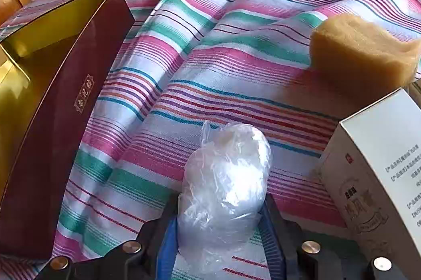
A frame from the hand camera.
What's the grasp width for the bag at (226, 176)?
A. 0.02 meters
B. 0.07 meters
C. 0.04 meters
D. 0.01 meters

C.

